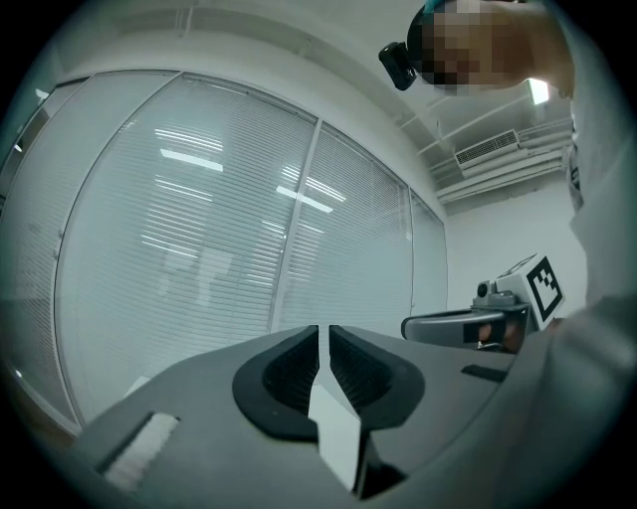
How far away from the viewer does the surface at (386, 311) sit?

96.0 cm

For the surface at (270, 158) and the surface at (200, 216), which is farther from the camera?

the surface at (270, 158)

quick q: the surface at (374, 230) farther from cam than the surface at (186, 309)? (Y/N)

Y

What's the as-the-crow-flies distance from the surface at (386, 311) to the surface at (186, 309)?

112.0 cm

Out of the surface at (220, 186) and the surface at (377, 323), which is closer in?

the surface at (220, 186)

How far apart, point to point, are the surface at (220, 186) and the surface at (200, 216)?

15.5 cm

